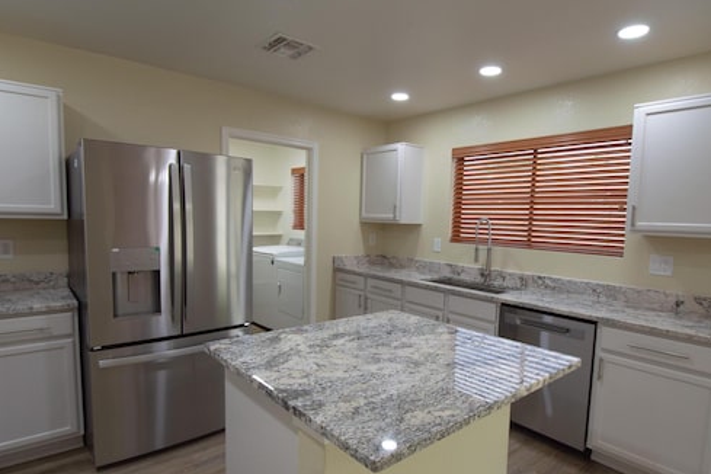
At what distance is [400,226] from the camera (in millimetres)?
4299

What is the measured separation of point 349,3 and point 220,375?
2289 mm

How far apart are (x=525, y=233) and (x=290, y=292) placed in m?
2.43

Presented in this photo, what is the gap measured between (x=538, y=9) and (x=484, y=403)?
1873 mm

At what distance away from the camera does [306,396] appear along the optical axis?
113cm

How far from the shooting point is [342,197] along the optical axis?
4203mm

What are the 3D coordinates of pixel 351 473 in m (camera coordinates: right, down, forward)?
(-0.01, 0.66, 1.12)

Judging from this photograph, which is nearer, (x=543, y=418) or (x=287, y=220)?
(x=543, y=418)

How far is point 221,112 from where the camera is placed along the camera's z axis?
3385 mm

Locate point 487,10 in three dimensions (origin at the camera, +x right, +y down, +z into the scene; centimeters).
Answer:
(65, -111, 204)

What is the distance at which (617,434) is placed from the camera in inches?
88.6

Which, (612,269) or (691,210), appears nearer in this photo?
(691,210)

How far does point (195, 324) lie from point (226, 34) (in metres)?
1.74

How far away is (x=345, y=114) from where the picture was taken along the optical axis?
417 centimetres

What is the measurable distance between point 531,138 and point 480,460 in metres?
2.54

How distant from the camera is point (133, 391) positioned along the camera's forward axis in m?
2.39

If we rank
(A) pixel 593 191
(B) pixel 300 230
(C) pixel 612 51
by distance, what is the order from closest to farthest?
(C) pixel 612 51 < (A) pixel 593 191 < (B) pixel 300 230

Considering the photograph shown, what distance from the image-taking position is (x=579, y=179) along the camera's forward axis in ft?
9.84

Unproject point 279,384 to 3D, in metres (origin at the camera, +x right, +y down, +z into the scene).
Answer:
(-0.22, 0.43, 1.21)

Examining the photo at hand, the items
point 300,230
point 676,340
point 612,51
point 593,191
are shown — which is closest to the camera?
point 676,340

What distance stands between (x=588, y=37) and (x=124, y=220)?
9.01ft

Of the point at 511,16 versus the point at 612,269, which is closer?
the point at 511,16

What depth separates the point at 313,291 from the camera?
159 inches
